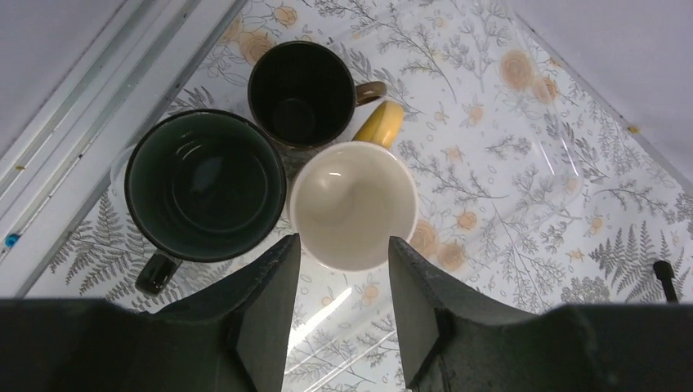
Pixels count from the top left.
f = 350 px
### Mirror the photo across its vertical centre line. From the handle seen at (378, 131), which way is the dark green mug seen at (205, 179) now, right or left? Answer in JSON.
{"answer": "right"}

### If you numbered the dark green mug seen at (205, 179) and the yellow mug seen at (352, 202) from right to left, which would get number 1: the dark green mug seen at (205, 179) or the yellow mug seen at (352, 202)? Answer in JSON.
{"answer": "the yellow mug"}

